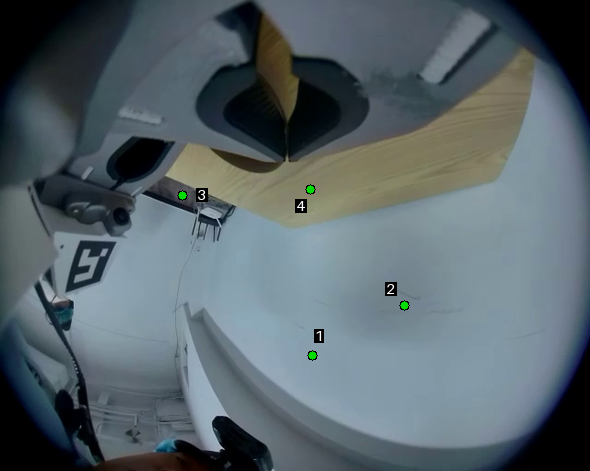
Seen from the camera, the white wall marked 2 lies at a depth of 21 cm.
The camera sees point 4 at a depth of 27 cm.
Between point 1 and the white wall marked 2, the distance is 26 cm.
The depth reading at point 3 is 156 cm.
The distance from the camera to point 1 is 30 cm.
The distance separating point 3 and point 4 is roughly 204 cm.
